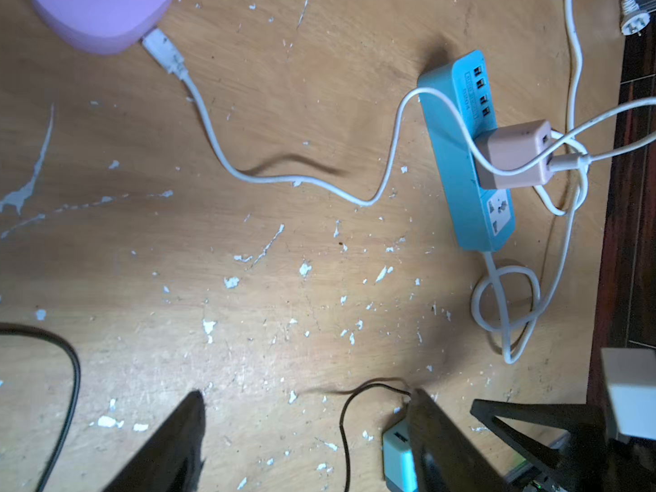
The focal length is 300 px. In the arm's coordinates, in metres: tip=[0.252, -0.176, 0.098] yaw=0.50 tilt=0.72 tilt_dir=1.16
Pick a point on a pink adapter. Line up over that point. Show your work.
Pink adapter: at (513, 154)
Where the gripper would land: (209, 323)
Error right in the image ≈ 0.201 m
Error up in the image ≈ 0.097 m
Image right, in the arm's axes = (cos(yaw), sin(yaw)) = (cos(0.50), sin(0.50)) = (0.878, 0.479)
Image up, in the arm's axes = (-sin(yaw), cos(yaw)) = (-0.479, 0.878)
Move = error right · image right + error up · image up = 0.201 · (0.878, 0.479) + 0.097 · (-0.479, 0.878) = (0.130, 0.181) m
Goal = tip + move = (0.252, -0.176) + (0.130, 0.181) = (0.382, 0.005) m
Distance to move = √(0.130² + 0.181²) = 0.223 m
Lined up before moving (within 0.02 m)? 0.223 ≥ 0.02, so no
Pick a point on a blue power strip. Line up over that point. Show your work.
Blue power strip: at (461, 182)
Where the gripper would land: (209, 323)
Error right in the image ≈ 0.210 m
Error up in the image ≈ 0.082 m
Image right, in the arm's axes = (cos(yaw), sin(yaw)) = (cos(0.50), sin(0.50)) = (0.878, 0.479)
Image up, in the arm's axes = (-sin(yaw), cos(yaw)) = (-0.479, 0.878)
Move = error right · image right + error up · image up = 0.210 · (0.878, 0.479) + 0.082 · (-0.479, 0.878) = (0.145, 0.173) m
Goal = tip + move = (0.252, -0.176) + (0.145, 0.173) = (0.397, -0.003) m
Distance to move = √(0.145² + 0.173²) = 0.226 m
Lined up before moving (within 0.02 m)? 0.226 ≥ 0.02, so no
